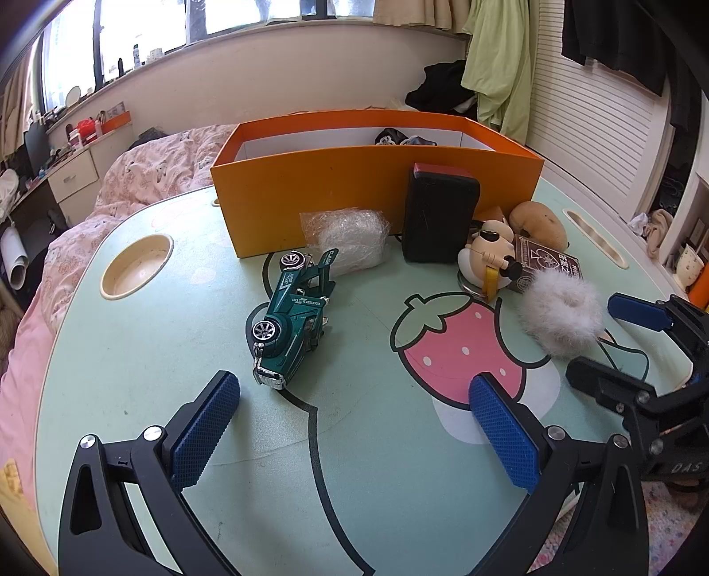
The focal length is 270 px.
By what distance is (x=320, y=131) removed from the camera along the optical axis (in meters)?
0.220

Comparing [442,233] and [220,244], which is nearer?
[442,233]

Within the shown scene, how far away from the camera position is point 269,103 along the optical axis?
105.5 cm

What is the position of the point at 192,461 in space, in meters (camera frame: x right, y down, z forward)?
(-0.049, 0.051, 0.062)

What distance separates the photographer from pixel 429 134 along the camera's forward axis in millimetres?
242

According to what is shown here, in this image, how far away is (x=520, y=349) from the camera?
0.123 metres

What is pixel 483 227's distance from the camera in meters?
0.142

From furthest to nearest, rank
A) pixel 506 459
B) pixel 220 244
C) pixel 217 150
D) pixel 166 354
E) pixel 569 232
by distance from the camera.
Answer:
pixel 217 150
pixel 569 232
pixel 220 244
pixel 166 354
pixel 506 459

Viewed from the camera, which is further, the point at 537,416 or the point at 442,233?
the point at 442,233

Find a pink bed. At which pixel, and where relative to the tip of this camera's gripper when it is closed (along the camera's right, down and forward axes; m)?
[155,177], offset (-0.602, -0.402, 0.479)

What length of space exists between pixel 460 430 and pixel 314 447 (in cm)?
6.0

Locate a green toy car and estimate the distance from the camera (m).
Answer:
(288, 319), 0.105 m

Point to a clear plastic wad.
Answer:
(349, 239)

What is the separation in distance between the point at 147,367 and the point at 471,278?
186 millimetres

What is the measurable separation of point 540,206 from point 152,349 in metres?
0.285

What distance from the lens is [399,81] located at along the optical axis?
1065mm

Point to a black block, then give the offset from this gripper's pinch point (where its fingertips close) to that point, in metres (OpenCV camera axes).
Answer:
[438,212], offset (0.046, -0.080, 0.005)

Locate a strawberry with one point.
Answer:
(461, 346)

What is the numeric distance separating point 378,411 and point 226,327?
0.290 ft

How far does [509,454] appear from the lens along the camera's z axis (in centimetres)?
6.7

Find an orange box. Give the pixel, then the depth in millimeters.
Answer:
[309, 190], 142 millimeters

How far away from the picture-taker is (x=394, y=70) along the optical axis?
101.5cm

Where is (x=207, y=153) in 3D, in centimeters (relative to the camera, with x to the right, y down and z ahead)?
(-41.6, -41.0, 62.0)
